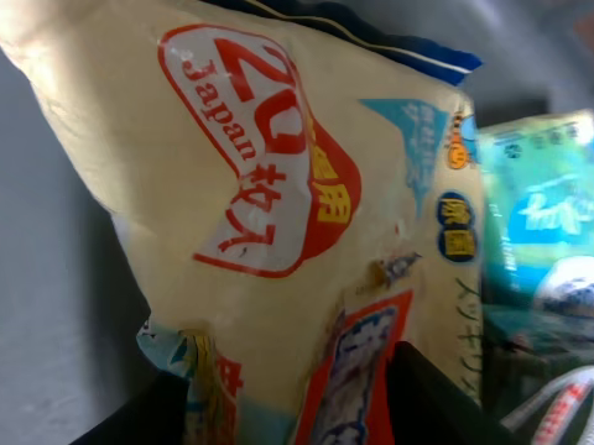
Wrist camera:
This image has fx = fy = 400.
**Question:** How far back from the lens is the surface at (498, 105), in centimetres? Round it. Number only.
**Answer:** 16

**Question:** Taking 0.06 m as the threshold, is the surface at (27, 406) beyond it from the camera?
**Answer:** yes

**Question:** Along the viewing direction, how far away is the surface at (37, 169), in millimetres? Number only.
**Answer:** 108

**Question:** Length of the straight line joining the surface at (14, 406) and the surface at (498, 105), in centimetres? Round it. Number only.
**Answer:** 19

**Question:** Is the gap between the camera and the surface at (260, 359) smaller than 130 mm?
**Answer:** yes

